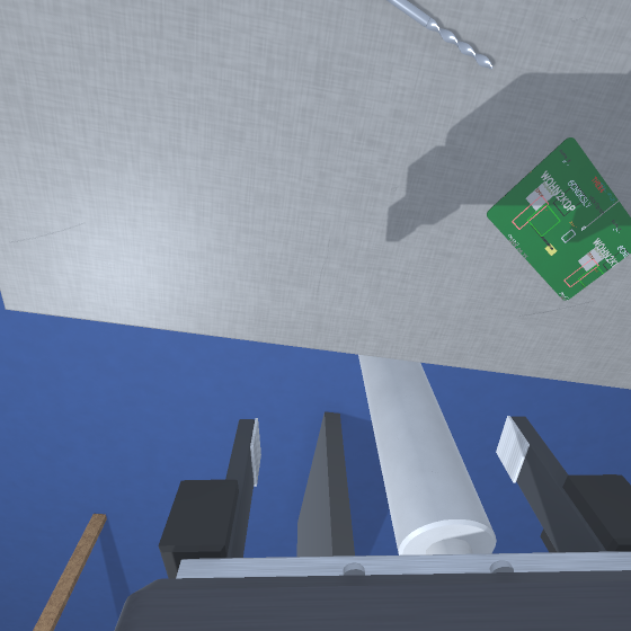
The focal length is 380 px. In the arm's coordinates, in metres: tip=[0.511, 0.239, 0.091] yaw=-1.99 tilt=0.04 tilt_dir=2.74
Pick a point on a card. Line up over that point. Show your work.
Card: at (565, 221)
Where the gripper would land: (351, 299)
Error right in the picture ≈ 0.120 m
Error up in the picture ≈ 0.051 m
Picture right, in the arm's axes = (cos(yaw), sin(yaw)) = (cos(-1.99), sin(-1.99)) = (-0.407, -0.913)
Picture up, in the arm's axes = (-sin(yaw), cos(yaw)) = (0.913, -0.407)
Move = error right * picture right + error up * picture up = 0.120 * (-0.407, -0.913) + 0.051 * (0.913, -0.407) = (-0.002, -0.130) m
Goal = tip + move = (0.511, 0.239) + (-0.002, -0.130) = (0.509, 0.109) m
Length of the move = sqrt((-0.002)^2 + (-0.130)^2) = 0.130 m
Lined up already (within 0.02 m)? 0.130 >= 0.02, so no
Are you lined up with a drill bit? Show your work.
Drill bit: at (443, 33)
Where the gripper would land: (351, 299)
Error right in the picture ≈ 0.033 m
Error up in the picture ≈ 0.136 m
Picture right, in the arm's axes = (cos(yaw), sin(yaw)) = (cos(-1.99), sin(-1.99)) = (-0.407, -0.913)
Picture up, in the arm's axes = (-sin(yaw), cos(yaw)) = (0.913, -0.407)
Move = error right * picture right + error up * picture up = 0.033 * (-0.407, -0.913) + 0.136 * (0.913, -0.407) = (0.111, -0.085) m
Goal = tip + move = (0.511, 0.239) + (0.111, -0.085) = (0.622, 0.154) m
Length of the move = sqrt(0.111^2 + (-0.085)^2) = 0.140 m
Lined up (within 0.02 m)? 0.140 >= 0.02, so no
